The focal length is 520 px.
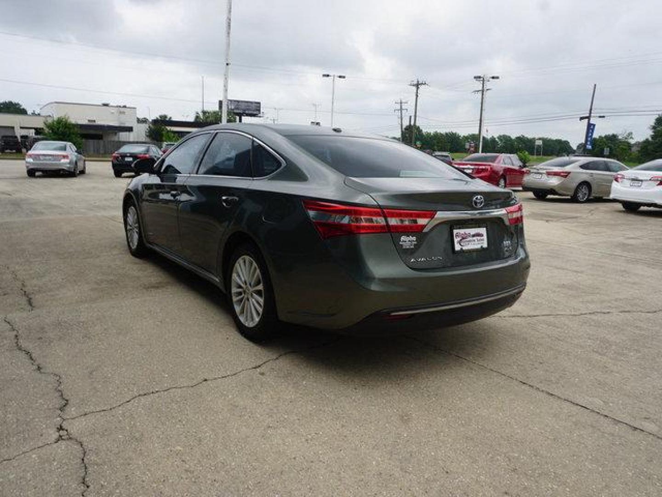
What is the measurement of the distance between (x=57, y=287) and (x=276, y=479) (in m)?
3.76

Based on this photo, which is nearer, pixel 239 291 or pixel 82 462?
pixel 82 462

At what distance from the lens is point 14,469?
7.39ft

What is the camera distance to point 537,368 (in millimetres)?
3523

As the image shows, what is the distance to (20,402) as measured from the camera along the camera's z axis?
9.31 ft

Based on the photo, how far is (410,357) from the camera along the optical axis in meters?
3.61

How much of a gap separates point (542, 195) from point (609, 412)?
52.1ft

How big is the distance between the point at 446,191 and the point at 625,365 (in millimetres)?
1851

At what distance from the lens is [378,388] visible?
315 centimetres

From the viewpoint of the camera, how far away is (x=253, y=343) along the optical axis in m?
3.78

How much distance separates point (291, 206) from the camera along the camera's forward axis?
3324 mm

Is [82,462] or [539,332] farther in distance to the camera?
[539,332]

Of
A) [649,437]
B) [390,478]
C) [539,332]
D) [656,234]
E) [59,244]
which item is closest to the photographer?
[390,478]

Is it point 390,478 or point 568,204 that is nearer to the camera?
point 390,478

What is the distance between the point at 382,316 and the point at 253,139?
1917 millimetres

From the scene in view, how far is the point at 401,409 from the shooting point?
2.90 m

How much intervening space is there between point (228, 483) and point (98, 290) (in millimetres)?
3371

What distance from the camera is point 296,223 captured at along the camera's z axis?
325 cm

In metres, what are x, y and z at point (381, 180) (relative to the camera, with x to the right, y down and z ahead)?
(0.33, -0.44, 3.36)

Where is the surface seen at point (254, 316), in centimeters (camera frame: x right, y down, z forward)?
(-55, 49, 373)

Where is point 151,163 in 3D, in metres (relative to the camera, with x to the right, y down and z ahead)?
(-1.99, -0.94, 5.74)

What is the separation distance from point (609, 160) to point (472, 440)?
17.0 m

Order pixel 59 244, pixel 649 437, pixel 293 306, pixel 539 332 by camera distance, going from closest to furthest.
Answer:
1. pixel 649 437
2. pixel 293 306
3. pixel 539 332
4. pixel 59 244
